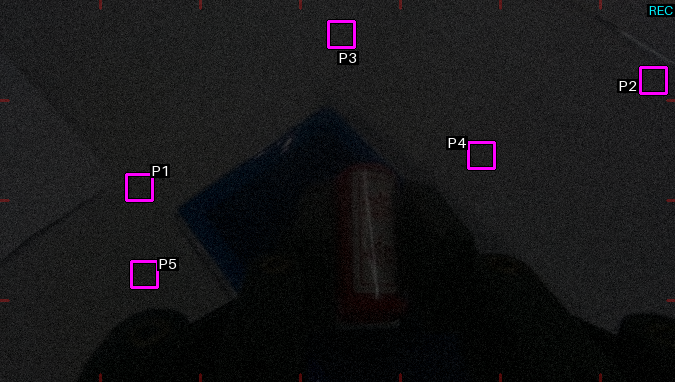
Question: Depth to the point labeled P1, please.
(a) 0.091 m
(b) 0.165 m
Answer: b

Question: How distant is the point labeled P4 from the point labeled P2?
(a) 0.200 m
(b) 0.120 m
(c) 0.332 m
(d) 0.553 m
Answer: b

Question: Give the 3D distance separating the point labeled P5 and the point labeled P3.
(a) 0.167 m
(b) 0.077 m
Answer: a

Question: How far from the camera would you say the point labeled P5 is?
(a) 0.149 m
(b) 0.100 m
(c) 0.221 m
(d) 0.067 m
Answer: a

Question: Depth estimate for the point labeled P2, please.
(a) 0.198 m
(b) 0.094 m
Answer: a

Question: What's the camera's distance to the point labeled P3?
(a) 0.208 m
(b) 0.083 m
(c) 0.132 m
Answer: a

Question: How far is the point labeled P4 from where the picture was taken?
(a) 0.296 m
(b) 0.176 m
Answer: b

